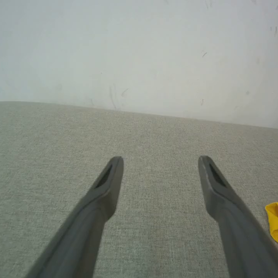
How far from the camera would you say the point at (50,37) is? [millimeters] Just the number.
499
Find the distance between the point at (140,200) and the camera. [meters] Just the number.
0.223
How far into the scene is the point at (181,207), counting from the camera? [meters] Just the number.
0.216
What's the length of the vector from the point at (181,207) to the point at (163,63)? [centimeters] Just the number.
39.8
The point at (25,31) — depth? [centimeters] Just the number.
49.6
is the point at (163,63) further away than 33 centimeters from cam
Yes.
